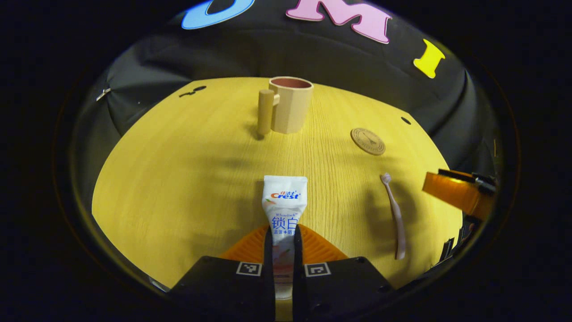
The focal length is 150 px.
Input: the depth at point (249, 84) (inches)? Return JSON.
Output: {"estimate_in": 16.0}
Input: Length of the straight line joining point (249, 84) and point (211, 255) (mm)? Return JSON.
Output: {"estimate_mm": 517}
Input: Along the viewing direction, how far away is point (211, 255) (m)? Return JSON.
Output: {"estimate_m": 0.120}
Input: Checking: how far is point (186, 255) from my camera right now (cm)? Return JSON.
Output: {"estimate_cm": 11.0}
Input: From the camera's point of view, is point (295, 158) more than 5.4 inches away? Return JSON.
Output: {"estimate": true}
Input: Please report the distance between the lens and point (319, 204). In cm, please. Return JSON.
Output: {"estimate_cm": 18.2}
